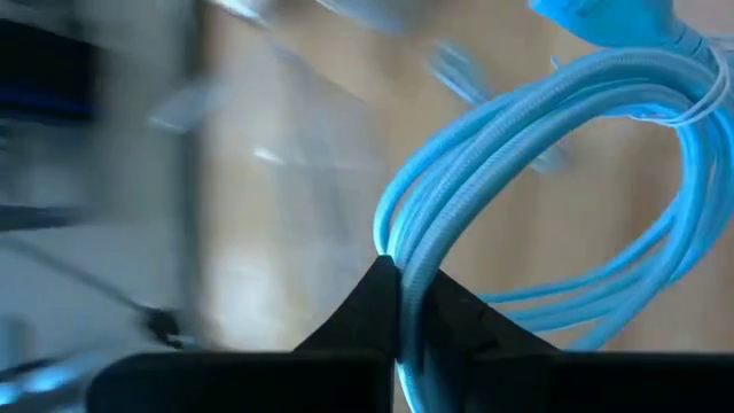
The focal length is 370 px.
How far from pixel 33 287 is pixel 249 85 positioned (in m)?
3.432

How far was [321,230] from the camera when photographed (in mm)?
340

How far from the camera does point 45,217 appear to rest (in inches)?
98.95

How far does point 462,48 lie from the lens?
10.50 inches

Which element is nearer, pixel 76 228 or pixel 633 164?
pixel 633 164

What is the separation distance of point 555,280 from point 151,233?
2111 mm

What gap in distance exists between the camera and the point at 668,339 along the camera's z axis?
0.213 metres

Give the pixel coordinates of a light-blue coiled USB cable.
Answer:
[551,115]

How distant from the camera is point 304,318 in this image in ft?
1.166

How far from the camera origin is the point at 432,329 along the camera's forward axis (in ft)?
0.253

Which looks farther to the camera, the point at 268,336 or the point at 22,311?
the point at 22,311

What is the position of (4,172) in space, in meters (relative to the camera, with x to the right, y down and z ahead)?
(-2.348, -0.240, 2.360)

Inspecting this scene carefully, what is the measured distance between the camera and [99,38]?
83.77 inches

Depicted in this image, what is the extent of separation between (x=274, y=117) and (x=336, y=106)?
0.246 feet

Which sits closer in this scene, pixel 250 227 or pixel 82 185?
pixel 250 227

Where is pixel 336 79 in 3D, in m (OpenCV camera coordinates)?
(-0.029, -0.114, 0.325)

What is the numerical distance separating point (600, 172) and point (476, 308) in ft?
0.651

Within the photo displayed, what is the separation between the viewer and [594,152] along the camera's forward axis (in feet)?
0.747
